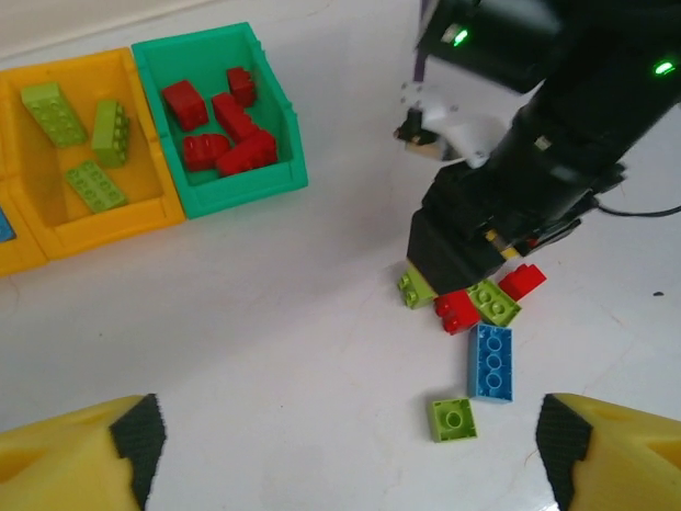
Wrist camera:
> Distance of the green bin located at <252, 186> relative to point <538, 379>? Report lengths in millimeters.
318
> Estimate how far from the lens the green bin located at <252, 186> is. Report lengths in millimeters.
409
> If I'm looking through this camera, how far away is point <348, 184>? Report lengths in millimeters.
463
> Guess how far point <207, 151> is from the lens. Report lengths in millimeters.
438
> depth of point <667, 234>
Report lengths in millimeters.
467
